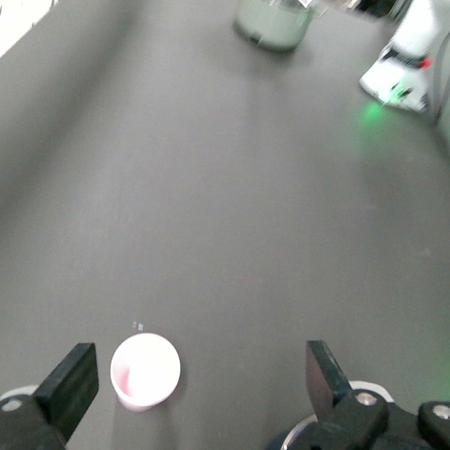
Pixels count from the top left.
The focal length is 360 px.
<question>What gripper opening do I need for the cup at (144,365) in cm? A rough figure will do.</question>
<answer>About 8 cm.</answer>
